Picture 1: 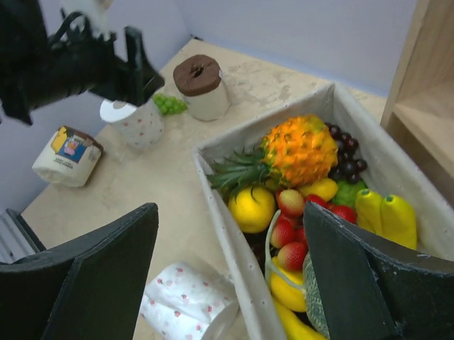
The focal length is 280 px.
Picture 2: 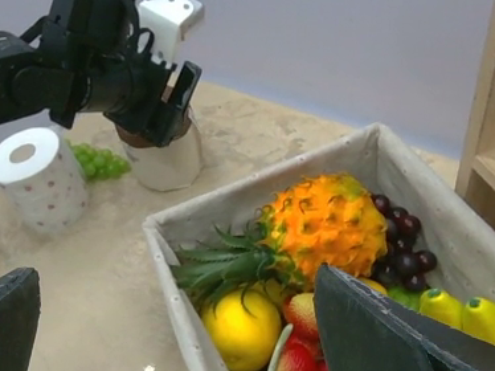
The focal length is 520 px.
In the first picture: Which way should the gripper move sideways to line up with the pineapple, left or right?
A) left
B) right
B)
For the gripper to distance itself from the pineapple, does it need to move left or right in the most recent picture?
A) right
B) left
B)
